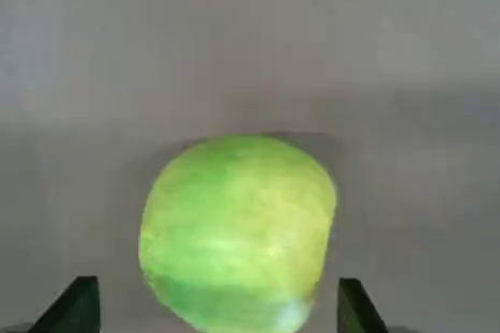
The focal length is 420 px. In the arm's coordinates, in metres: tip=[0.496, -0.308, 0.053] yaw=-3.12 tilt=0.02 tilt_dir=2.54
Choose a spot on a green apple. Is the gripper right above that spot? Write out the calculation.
Green apple: pixel (238, 239)
Spot straight below the gripper: (220, 285)
Gap right in the image: about 0.007 m
Gap up in the image: about 0.025 m
Image right, in the arm's axes = (cos(yaw), sin(yaw)) = (cos(-3.12), sin(-3.12)) = (-1.000, -0.022)
Image up, in the arm's axes = (-sin(yaw), cos(yaw)) = (0.022, -1.000)
Move = gap right * image right + gap up * image up = 0.007 * (-1.000, -0.022) + 0.025 * (0.022, -1.000) = (-0.006, -0.025) m
New position = tip + move = (0.496, -0.308) + (-0.006, -0.025) = (0.490, -0.333) m
Distance to move = sqrt((-0.006)^2 + (-0.025)^2) = 0.026 m
Lined up (within 0.02 m)? 0.026 >= 0.02, so no
